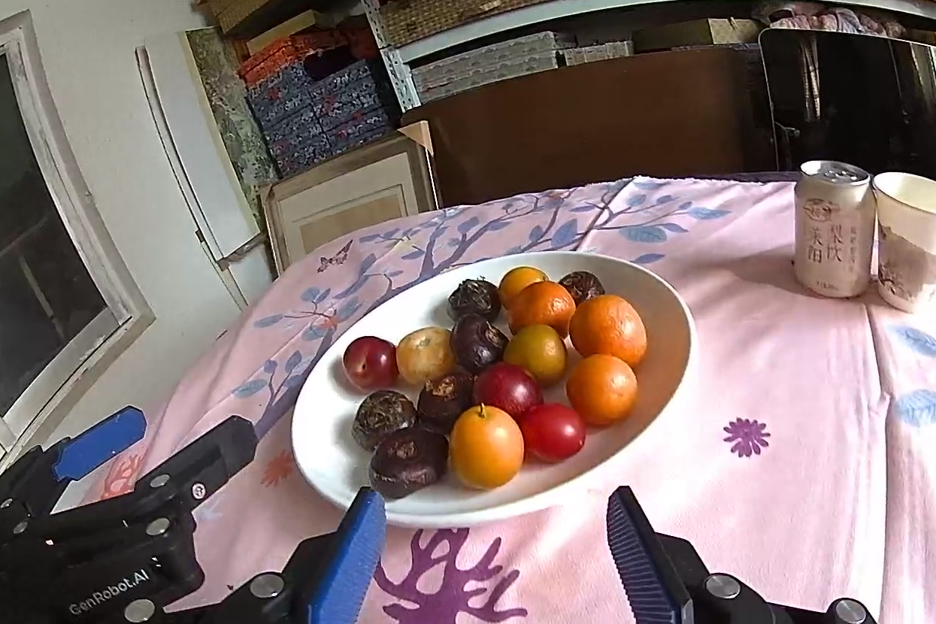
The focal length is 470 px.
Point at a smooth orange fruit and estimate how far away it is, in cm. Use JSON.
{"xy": [601, 390], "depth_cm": 22.5}
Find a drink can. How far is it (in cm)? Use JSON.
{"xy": [834, 200], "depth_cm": 22.9}
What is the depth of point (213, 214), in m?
1.231
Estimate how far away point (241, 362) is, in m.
0.447
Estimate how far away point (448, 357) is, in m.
0.295
